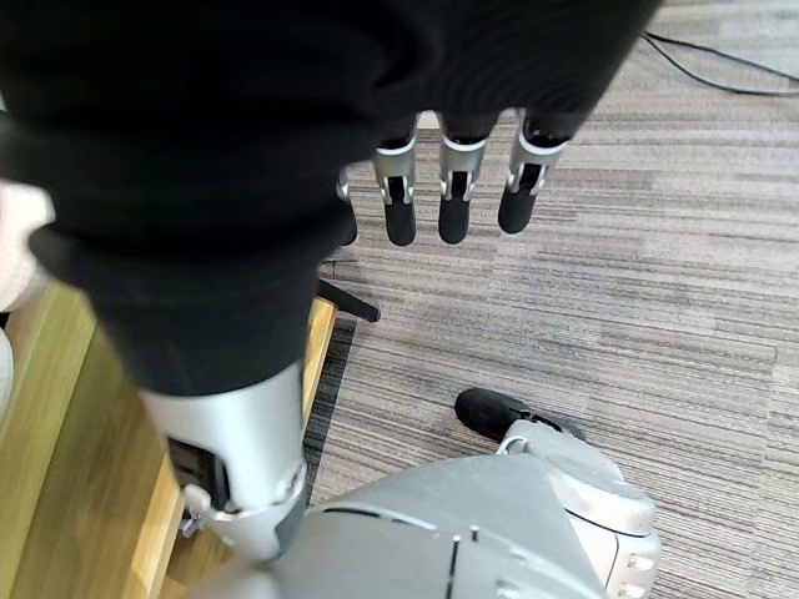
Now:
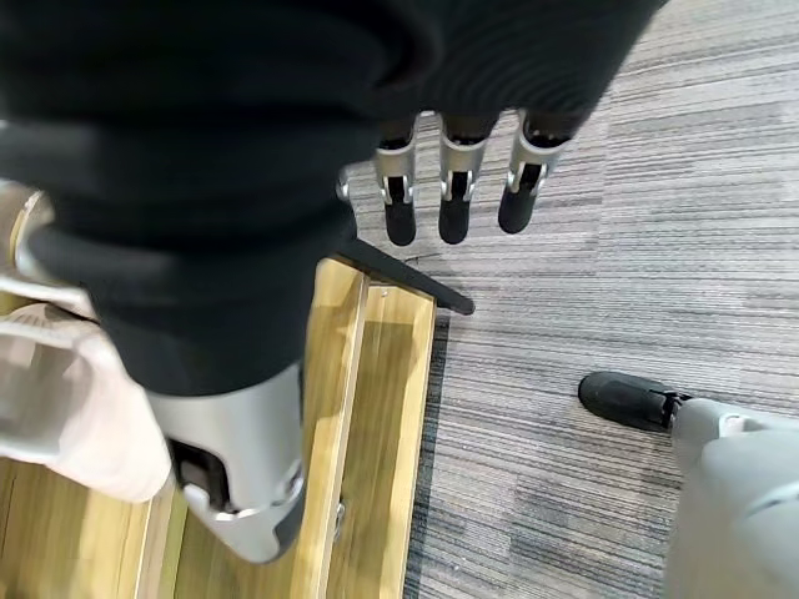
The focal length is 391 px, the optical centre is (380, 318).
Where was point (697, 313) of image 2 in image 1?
[560, 344]
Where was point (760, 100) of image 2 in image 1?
[639, 167]
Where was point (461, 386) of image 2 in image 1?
[356, 389]
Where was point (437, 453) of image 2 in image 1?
[325, 452]
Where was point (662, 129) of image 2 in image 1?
[557, 179]
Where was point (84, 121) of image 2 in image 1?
on the gripper
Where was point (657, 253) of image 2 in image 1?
[537, 288]
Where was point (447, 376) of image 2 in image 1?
[345, 378]
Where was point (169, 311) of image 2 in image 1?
on the gripper
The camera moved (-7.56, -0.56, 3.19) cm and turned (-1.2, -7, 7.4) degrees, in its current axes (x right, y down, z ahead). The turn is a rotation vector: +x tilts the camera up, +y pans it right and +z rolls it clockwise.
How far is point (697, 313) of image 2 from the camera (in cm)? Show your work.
Match in image 1: (560, 344)
Lens distortion: small
Without the rotation = (560, 344) rotated by (1.2, 7, -7.4) degrees = (623, 309)
Parallax in x = 623 - 697 = -74 px
Pixels from centre = 623 - 380 = 243 px
Depth = (focal length × move right - pixels from centre × move ahead) / parallax = (391 × (-7.56) - 243 × 3.19) / (-74) = (-2955.96 - 775.17) / (-74) = -3731.13 / (-74) = 50.4 cm
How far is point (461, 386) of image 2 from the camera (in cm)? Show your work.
Match in image 1: (356, 389)
Lens distortion: small
Without the rotation = (356, 389) rotated by (1.2, 7, -7.4) degrees = (413, 380)
Parallax in x = 413 - 461 = -48 px
Pixels from centre = 413 - 380 = 33 px
Depth = (focal length × move right - pixels from centre × move ahead) / parallax = (391 × (-7.56) - 33 × 3.19) / (-48) = (-2955.96 - 105.27) / (-48) = -3061.23 / (-48) = 63.8 cm
